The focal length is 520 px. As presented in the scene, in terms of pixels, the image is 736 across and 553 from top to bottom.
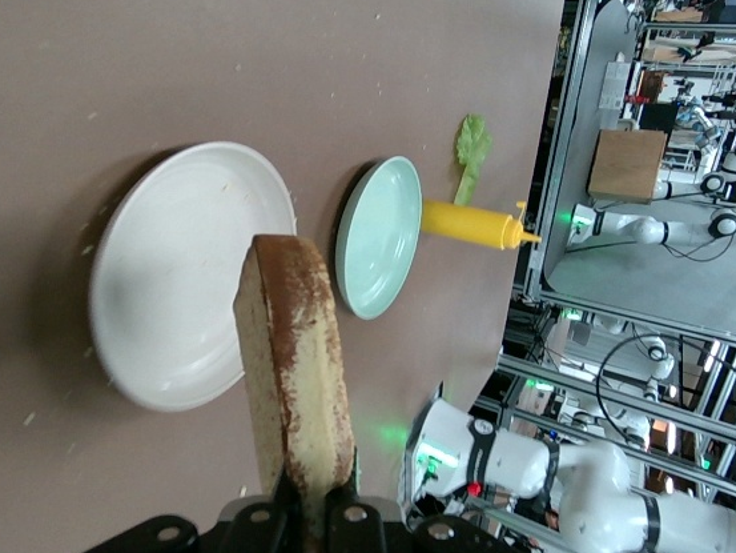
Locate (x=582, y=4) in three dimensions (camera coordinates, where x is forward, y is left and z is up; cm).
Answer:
(185.7, -76.5, 97.1)

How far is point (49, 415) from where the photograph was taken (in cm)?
31.6

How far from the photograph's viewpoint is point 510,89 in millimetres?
1069

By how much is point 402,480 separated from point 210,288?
79.8 cm

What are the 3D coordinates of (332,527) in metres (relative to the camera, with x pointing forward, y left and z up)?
(0.111, 0.008, -0.055)

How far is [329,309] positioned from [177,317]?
0.908ft

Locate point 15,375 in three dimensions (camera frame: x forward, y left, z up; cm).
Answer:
(29.0, 20.5, -5.7)

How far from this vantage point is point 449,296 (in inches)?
40.79

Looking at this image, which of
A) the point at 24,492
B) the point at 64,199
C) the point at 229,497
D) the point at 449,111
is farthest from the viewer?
the point at 449,111

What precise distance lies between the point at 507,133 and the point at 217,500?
95.5cm

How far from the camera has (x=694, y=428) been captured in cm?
150.0

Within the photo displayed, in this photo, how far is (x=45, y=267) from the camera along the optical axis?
29.1cm

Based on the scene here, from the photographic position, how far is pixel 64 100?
0.915 ft

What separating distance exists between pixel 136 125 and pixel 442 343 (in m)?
0.847

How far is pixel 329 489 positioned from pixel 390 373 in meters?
0.729

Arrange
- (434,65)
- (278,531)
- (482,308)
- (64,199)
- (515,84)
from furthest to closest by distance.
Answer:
(482,308), (515,84), (434,65), (64,199), (278,531)

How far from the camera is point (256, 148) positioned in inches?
16.83

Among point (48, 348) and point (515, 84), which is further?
point (515, 84)

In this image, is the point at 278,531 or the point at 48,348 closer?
the point at 278,531

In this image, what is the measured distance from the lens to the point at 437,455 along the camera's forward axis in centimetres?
103.5

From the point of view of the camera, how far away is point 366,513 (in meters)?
0.117

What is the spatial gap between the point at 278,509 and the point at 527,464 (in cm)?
97.1

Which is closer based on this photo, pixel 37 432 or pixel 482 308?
pixel 37 432
